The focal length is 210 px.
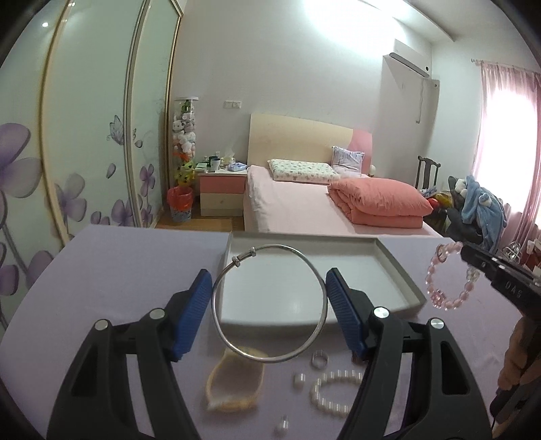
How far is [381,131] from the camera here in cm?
220.2

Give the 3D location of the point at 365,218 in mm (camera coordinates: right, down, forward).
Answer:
(612, -16, 1236)

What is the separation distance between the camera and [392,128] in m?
2.197

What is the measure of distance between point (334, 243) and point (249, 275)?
0.197 meters

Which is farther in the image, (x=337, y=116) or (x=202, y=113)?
(x=337, y=116)

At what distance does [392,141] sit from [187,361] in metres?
2.973

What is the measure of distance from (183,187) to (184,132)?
1.811ft

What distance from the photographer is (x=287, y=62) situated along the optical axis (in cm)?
173.2

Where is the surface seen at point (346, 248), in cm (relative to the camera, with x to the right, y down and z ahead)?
(16.7, 6.0, 42.6)

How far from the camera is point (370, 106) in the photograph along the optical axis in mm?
2042

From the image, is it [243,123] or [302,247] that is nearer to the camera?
[302,247]

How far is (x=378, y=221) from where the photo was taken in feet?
4.057

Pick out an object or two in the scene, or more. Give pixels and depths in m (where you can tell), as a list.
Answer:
- grey tray [399, 269]: 0.341 m
- small ring [320, 359]
- pearl bracelet [333, 393]
- purple table [118, 271]: 0.294 m
- yellow watch [235, 386]: 0.172 m
- thin silver hoop bangle [271, 359]

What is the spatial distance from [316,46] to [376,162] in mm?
1636

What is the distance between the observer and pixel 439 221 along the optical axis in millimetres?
1995

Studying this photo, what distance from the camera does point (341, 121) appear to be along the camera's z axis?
2.101 meters

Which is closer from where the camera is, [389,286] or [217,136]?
[389,286]

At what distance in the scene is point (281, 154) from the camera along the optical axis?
2.141 metres
